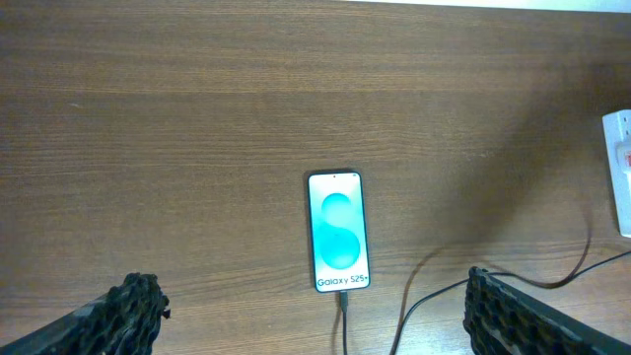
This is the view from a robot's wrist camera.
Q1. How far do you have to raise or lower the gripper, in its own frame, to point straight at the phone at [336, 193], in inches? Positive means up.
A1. -5.6

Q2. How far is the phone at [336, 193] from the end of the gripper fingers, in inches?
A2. 13.7

